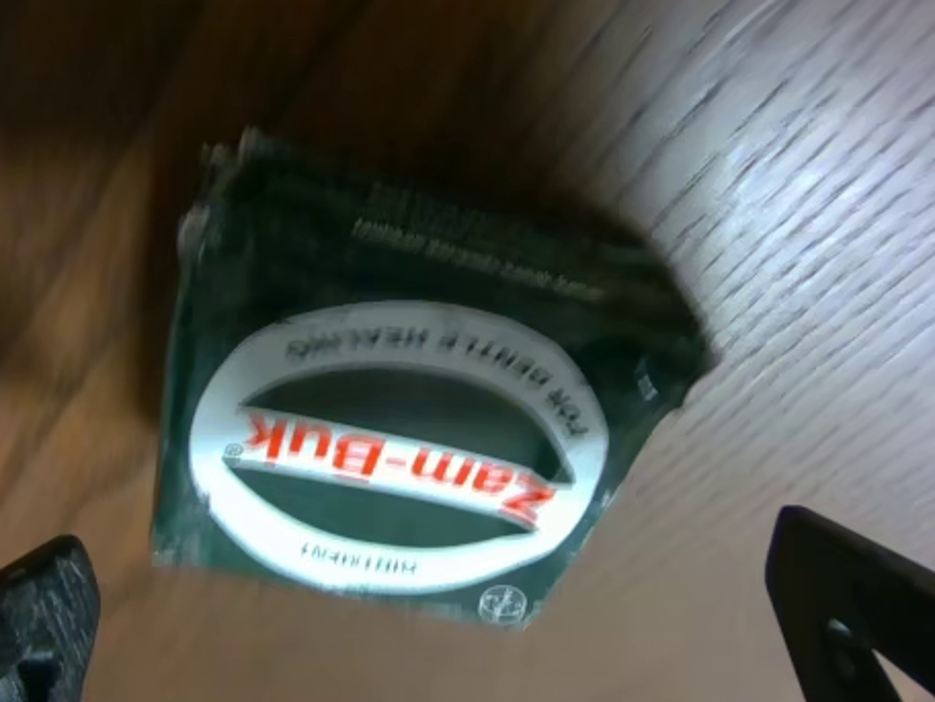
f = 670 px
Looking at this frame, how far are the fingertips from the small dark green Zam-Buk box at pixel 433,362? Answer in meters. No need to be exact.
0.04m, roughly.
